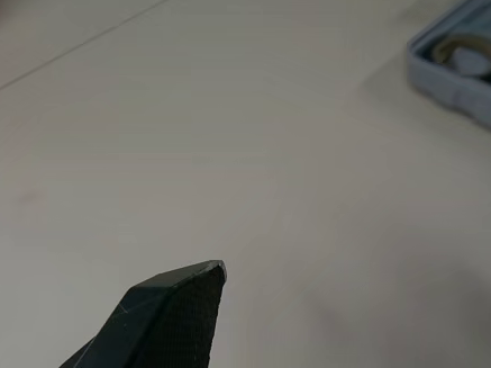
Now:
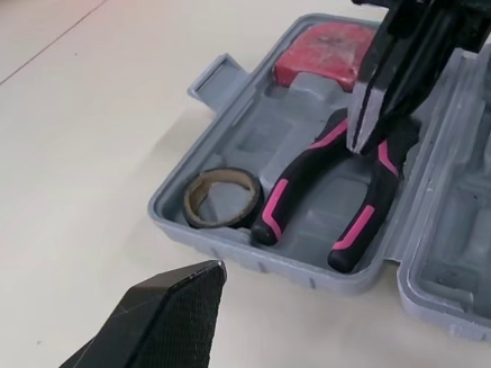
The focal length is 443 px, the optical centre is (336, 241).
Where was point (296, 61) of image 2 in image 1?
out of view
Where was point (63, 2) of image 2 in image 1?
out of view
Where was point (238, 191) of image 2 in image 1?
[482, 59]
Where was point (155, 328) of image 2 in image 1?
on the gripper
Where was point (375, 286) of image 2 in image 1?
out of view
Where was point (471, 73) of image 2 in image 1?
out of view
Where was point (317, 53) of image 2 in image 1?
out of view
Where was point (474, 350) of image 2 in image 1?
out of view
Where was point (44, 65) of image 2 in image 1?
out of view
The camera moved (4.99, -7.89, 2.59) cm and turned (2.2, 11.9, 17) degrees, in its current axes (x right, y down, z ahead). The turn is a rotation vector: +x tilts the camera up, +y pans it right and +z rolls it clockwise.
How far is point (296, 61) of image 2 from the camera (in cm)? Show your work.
Match in image 1: out of view, so can't triangulate
Estimated depth ≈ 28.3 cm
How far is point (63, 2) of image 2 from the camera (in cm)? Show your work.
Match in image 1: out of view, so can't triangulate
Estimated depth ≈ 38.3 cm
